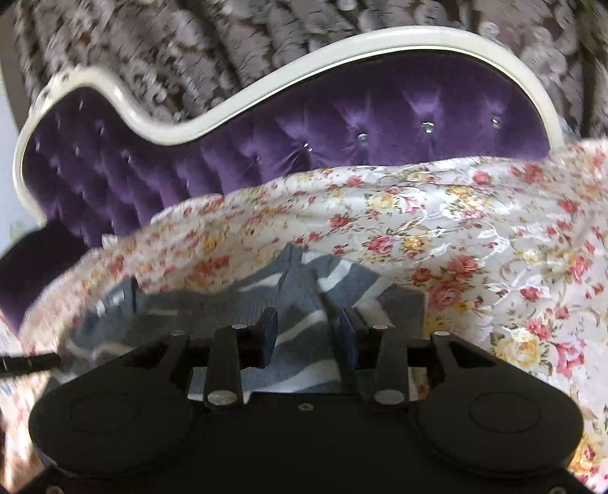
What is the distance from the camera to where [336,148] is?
14.92 inches

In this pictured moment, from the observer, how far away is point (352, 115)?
351 millimetres

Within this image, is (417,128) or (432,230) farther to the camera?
(417,128)

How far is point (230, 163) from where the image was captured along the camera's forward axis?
0.465 metres

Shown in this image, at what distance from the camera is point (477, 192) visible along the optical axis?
9.30 inches

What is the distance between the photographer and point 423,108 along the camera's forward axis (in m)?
0.312

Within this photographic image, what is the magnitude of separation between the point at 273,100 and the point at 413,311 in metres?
0.375

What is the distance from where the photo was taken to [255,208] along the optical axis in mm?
395

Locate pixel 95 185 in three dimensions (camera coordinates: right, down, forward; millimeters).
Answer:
(-535, -157, 558)

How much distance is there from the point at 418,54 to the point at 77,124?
0.759 m

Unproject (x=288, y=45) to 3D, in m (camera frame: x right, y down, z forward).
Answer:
(-0.029, -0.315, 0.362)

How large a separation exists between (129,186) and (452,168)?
25.68 inches

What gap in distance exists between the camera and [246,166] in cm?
45.2

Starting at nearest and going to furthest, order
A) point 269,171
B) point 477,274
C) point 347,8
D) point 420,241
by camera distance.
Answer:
point 477,274
point 420,241
point 347,8
point 269,171

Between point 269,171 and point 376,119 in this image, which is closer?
point 376,119

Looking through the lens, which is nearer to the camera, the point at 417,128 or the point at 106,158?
the point at 417,128

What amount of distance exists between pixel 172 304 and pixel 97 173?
561 millimetres

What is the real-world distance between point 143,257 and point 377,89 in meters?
0.423

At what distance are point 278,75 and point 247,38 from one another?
0.092 m

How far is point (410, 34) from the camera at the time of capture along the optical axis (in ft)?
0.921

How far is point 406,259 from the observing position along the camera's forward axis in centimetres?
21.0

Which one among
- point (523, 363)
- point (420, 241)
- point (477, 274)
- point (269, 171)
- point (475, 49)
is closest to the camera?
point (523, 363)

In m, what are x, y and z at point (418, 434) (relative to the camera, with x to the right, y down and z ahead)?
(0.022, 0.037, 0.044)
